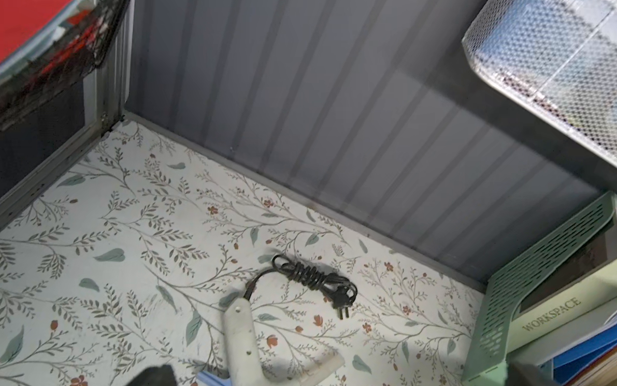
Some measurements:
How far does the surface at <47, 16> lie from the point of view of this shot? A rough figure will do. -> 7in
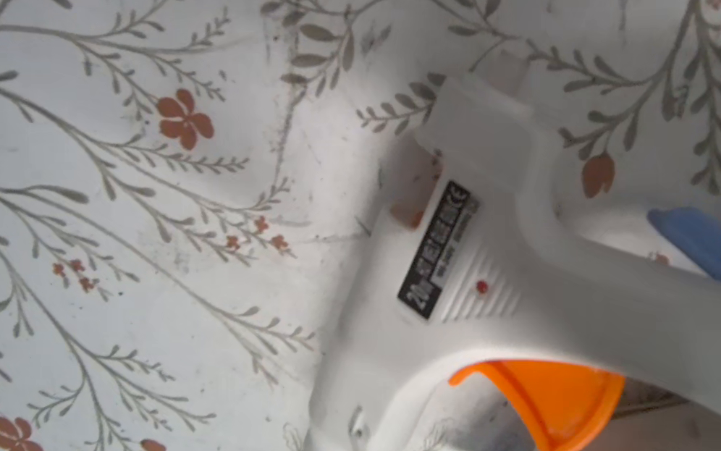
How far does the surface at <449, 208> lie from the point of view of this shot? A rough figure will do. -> 4in
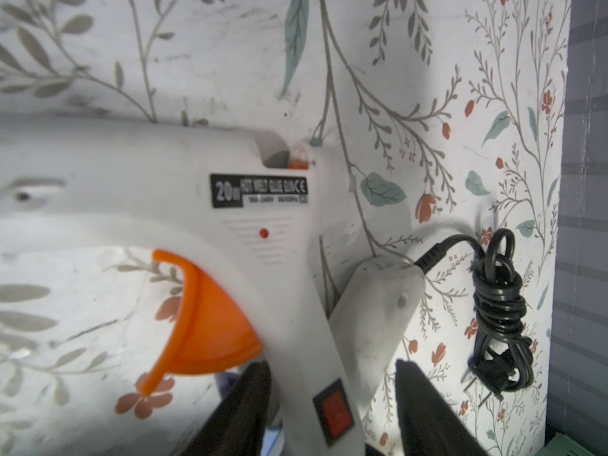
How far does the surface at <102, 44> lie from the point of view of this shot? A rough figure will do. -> 3in
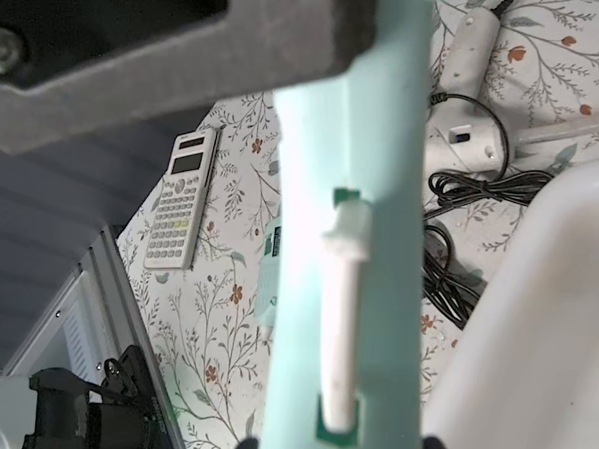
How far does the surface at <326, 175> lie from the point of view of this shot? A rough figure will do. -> 3in
